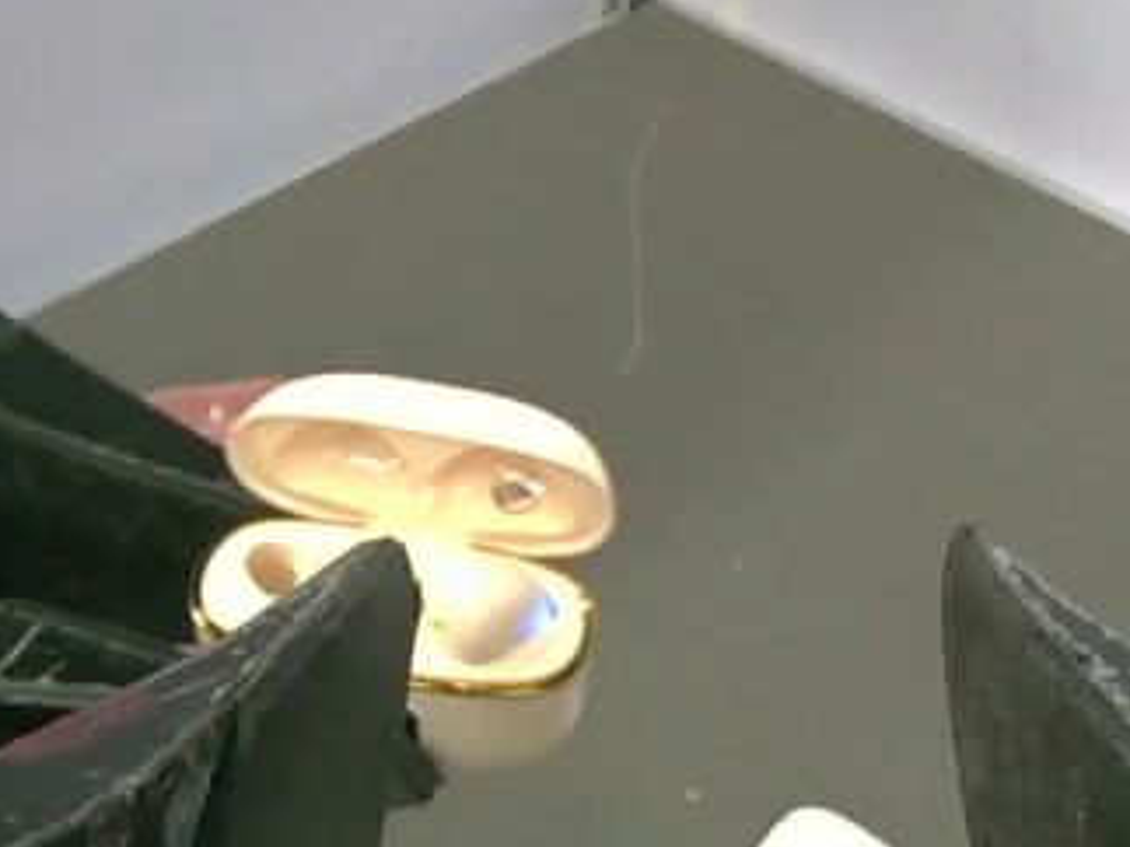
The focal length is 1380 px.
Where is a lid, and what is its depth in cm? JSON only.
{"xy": [383, 453], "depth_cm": 18.6}
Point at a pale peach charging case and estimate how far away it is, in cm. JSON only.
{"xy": [484, 481], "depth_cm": 18.7}
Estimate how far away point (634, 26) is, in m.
0.889
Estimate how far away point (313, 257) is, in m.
0.700
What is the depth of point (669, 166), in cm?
77.8
